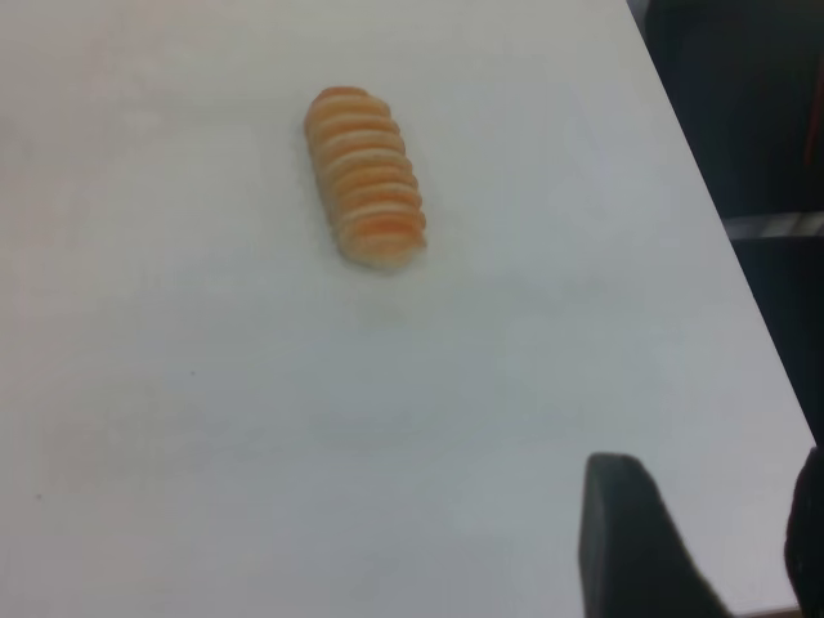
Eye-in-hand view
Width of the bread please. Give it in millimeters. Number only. 64
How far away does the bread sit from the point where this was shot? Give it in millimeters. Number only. 498
